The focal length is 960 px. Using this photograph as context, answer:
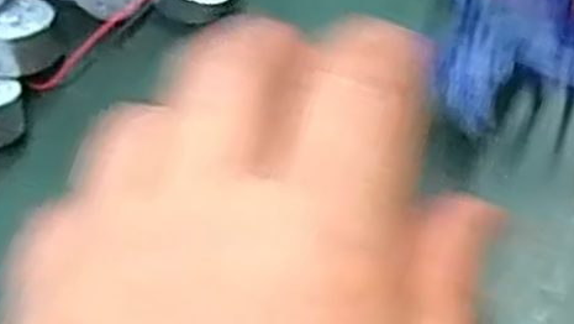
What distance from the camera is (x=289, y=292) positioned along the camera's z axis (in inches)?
5.66

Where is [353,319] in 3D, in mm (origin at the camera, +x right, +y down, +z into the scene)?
(10, 24, 144)

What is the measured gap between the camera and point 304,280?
0.14m

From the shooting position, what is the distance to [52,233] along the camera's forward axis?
0.18m

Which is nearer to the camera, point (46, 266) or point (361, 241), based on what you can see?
point (361, 241)

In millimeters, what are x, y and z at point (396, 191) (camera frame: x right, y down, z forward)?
(18, 5, 154)

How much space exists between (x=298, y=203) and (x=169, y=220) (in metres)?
0.02

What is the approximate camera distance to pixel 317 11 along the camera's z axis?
0.924 ft

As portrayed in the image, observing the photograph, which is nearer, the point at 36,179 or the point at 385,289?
the point at 385,289

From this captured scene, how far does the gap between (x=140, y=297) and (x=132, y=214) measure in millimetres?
18

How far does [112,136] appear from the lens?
18.5cm

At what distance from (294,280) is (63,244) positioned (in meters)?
0.05

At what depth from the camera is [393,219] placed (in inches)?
5.96

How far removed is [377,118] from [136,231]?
1.71 inches

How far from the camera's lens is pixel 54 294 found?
16.7 cm

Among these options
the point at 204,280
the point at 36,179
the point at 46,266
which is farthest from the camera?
the point at 36,179

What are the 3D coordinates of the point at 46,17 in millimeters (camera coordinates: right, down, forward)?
(-66, -40, 278)

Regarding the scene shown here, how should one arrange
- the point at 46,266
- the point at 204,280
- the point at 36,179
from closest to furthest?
1. the point at 204,280
2. the point at 46,266
3. the point at 36,179

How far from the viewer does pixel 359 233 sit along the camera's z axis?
0.15 meters

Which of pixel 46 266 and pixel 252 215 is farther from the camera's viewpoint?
pixel 46 266

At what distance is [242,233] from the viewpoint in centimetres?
15.1
